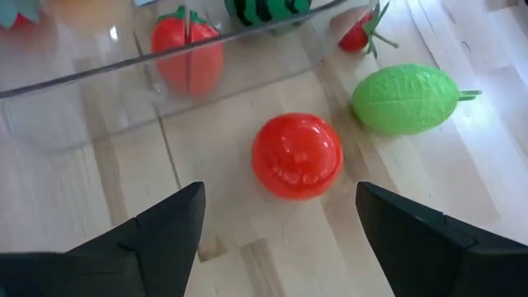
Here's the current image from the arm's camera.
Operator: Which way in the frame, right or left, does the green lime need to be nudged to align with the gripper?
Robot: left
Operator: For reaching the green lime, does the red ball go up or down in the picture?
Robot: up
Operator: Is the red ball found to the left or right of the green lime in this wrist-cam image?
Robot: left
